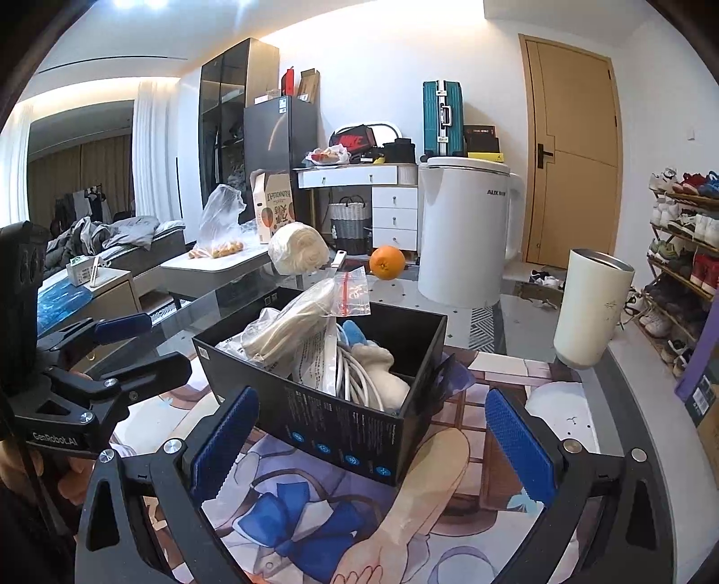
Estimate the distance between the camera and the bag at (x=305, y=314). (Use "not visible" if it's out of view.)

16.5 cm

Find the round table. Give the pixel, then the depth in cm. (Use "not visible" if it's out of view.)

not visible

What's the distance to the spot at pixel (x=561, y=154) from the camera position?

160.0 cm

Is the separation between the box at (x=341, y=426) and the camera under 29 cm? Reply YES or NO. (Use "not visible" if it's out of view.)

YES

